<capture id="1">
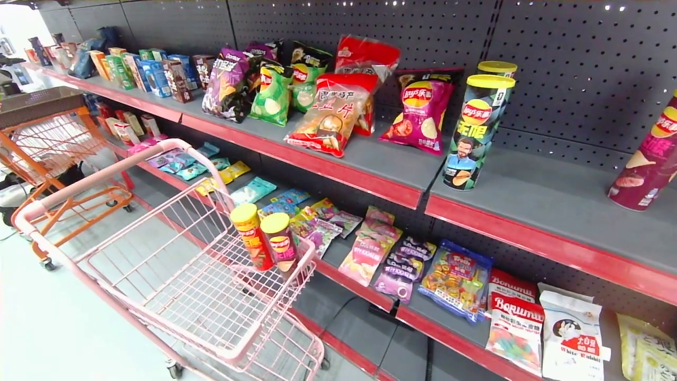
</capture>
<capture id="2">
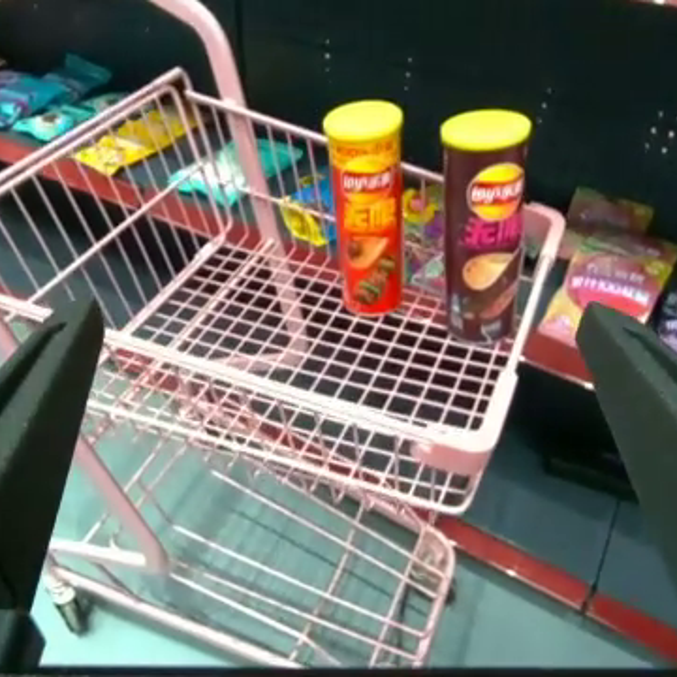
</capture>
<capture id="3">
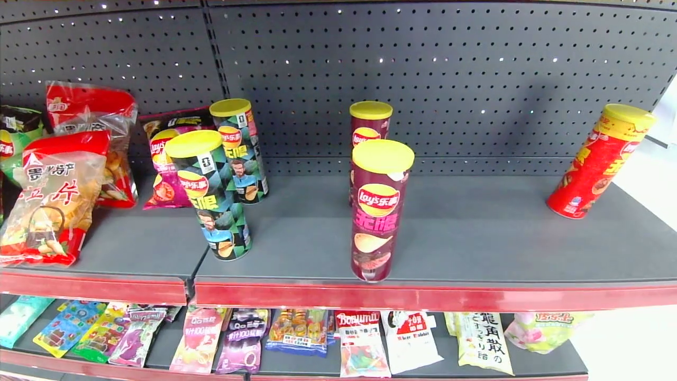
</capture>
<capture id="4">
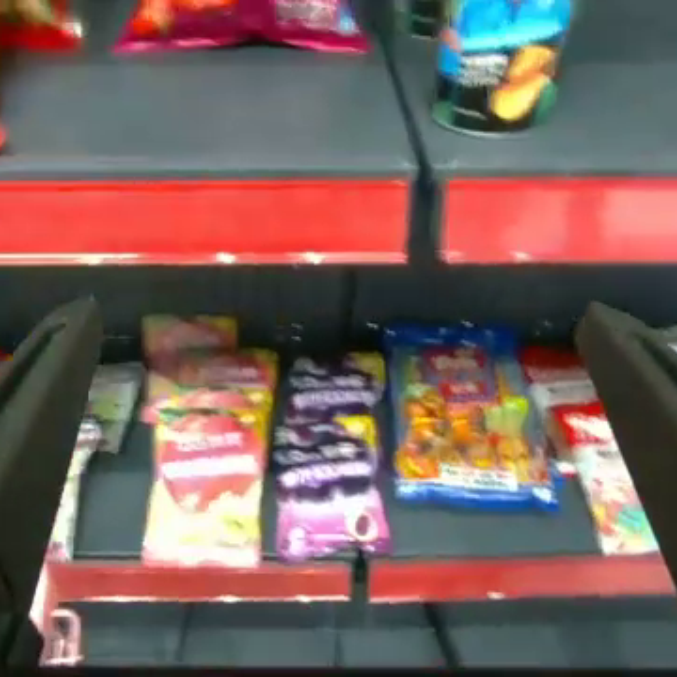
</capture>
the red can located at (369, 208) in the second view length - 0.210 meters
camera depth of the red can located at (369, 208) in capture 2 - 0.570 meters
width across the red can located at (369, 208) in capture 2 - 0.062 meters
